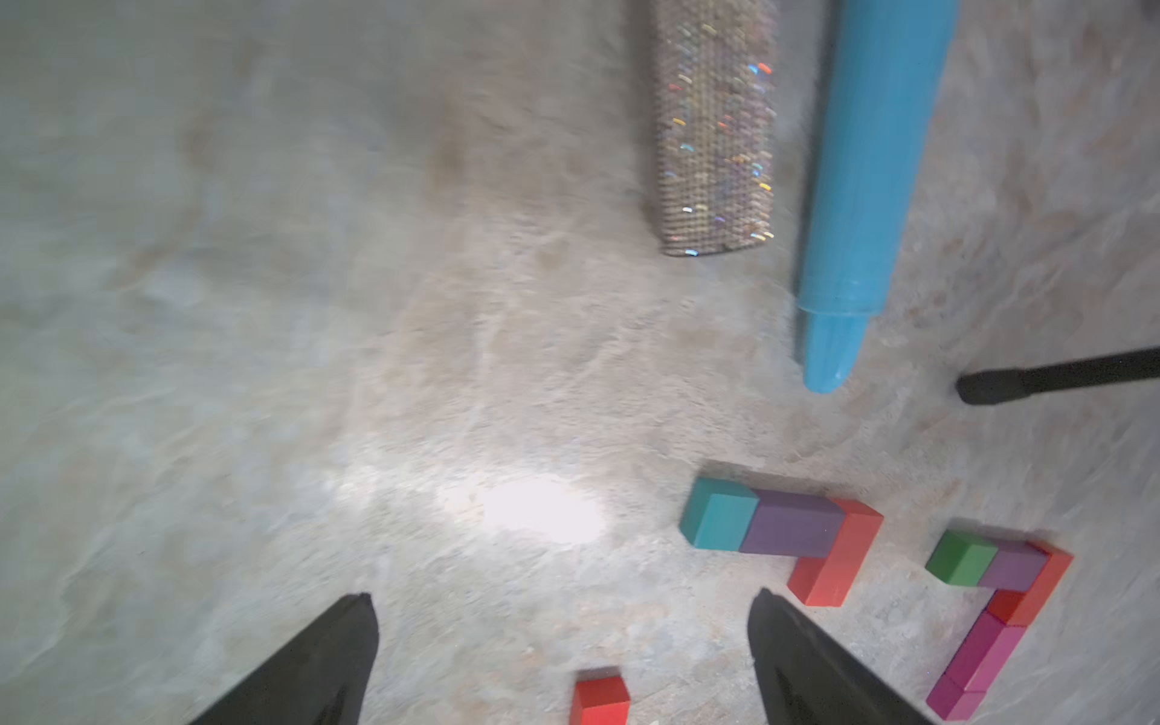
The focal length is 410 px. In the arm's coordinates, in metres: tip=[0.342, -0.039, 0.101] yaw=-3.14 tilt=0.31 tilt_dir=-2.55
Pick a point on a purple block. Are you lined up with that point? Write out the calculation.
Purple block: at (1013, 565)
Where the gripper would land: (513, 441)
Gap right in the picture: about 0.330 m
Gap up in the picture: about -0.117 m
Picture right, in the arm's axes = (cos(yaw), sin(yaw)) = (cos(-3.14), sin(-3.14)) = (-1.000, -0.002)
Picture up, in the arm's axes = (-sin(yaw), cos(yaw)) = (0.002, -1.000)
Move = gap right * picture right + gap up * picture up = 0.330 * (-1.000, -0.002) + (-0.117) * (0.002, -1.000) = (-0.330, 0.116) m
New position = tip + move = (0.342, -0.039) + (-0.330, 0.116) = (0.012, 0.077) m
Distance to move = sqrt((-0.330)^2 + 0.116^2) = 0.350 m
Lined up (within 0.02 m)? 0.350 >= 0.02, so no
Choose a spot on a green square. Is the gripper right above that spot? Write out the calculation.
Green square: at (960, 555)
Where the gripper would land: (513, 441)
Gap right in the picture: about 0.278 m
Gap up in the picture: about -0.100 m
Picture right, in the arm's axes = (cos(yaw), sin(yaw)) = (cos(-3.14), sin(-3.14)) = (-1.000, -0.002)
Picture up, in the arm's axes = (-sin(yaw), cos(yaw)) = (0.002, -1.000)
Move = gap right * picture right + gap up * picture up = 0.278 * (-1.000, -0.002) + (-0.100) * (0.002, -1.000) = (-0.278, 0.099) m
New position = tip + move = (0.342, -0.039) + (-0.278, 0.099) = (0.064, 0.060) m
Distance to move = sqrt((-0.278)^2 + 0.099^2) = 0.295 m
Lined up (within 0.02 m)? 0.295 >= 0.02, so no
